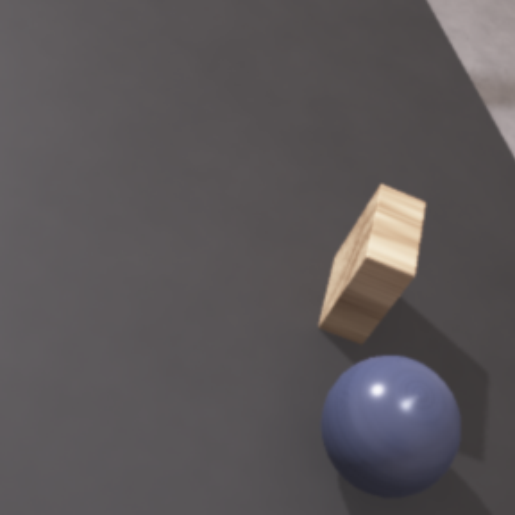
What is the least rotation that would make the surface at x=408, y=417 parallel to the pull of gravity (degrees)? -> 68 degrees
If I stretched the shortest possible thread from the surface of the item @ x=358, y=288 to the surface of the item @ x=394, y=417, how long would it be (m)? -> 0.03 meters
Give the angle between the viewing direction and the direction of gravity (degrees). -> 40 degrees
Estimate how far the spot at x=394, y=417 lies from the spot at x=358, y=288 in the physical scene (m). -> 0.08 meters
